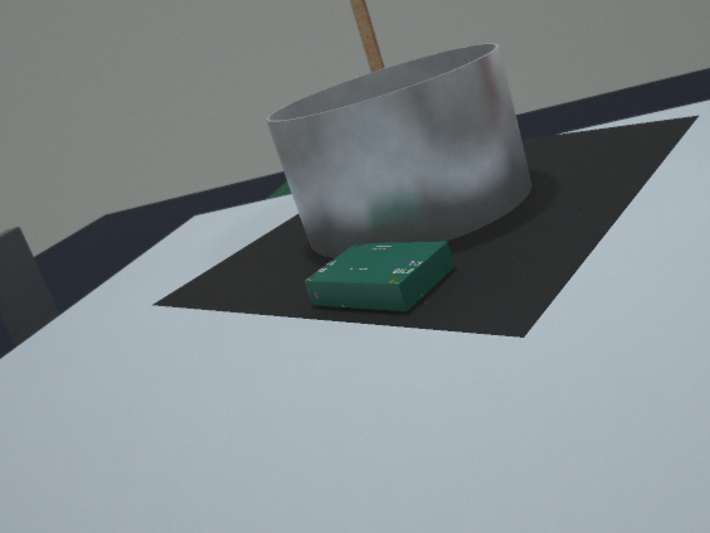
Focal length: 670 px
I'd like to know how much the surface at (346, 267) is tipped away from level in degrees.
0
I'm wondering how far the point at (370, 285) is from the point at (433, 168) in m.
0.143
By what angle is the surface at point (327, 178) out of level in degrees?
89
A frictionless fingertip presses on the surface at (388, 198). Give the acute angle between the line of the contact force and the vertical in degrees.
89
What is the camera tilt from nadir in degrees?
70
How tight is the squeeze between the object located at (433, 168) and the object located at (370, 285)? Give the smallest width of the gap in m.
0.018
